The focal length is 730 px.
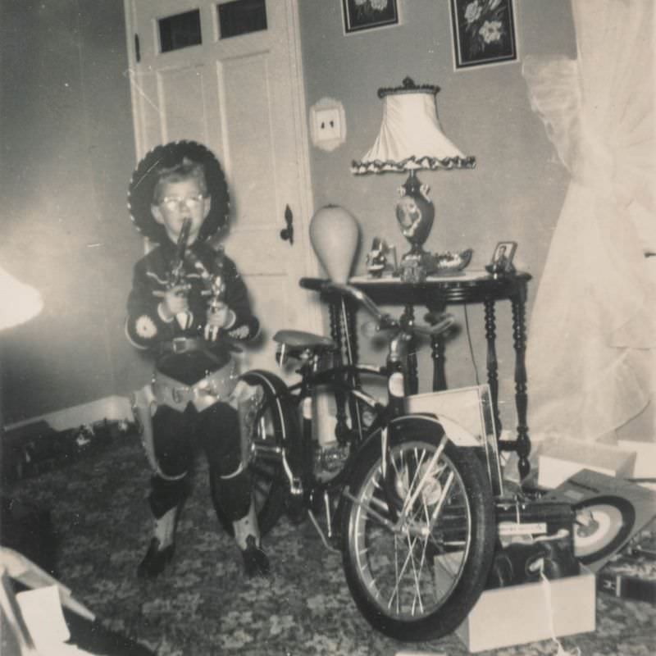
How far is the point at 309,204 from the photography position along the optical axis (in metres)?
3.33

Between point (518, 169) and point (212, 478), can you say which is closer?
point (212, 478)

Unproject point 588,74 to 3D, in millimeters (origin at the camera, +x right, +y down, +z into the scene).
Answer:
(932, -909, 2605)

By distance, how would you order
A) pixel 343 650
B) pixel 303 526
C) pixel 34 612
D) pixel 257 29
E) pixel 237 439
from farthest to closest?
pixel 257 29 → pixel 303 526 → pixel 237 439 → pixel 343 650 → pixel 34 612

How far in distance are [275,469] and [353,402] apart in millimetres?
349

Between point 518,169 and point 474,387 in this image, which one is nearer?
point 474,387

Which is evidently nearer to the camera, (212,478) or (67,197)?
(212,478)

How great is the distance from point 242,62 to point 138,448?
190 cm

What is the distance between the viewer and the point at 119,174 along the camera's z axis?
3.77 metres

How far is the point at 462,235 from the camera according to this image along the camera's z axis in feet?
9.87

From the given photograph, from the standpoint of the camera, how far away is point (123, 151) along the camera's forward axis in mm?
3754

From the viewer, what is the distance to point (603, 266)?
8.81ft

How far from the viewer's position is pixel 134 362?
3957mm

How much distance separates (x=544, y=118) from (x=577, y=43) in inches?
10.9

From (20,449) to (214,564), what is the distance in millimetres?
1473

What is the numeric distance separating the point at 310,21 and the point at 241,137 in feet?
1.99

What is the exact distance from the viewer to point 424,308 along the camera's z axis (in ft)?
10.4

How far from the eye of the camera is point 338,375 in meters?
2.11

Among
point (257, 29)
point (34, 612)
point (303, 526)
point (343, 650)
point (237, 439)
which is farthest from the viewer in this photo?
point (257, 29)

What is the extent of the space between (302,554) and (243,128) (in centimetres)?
203

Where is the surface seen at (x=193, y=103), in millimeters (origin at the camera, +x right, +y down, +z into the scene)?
(-655, -1095, 3553)

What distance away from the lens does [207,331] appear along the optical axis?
6.86ft

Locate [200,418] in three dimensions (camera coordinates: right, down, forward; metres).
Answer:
(-0.37, 0.26, 2.11)
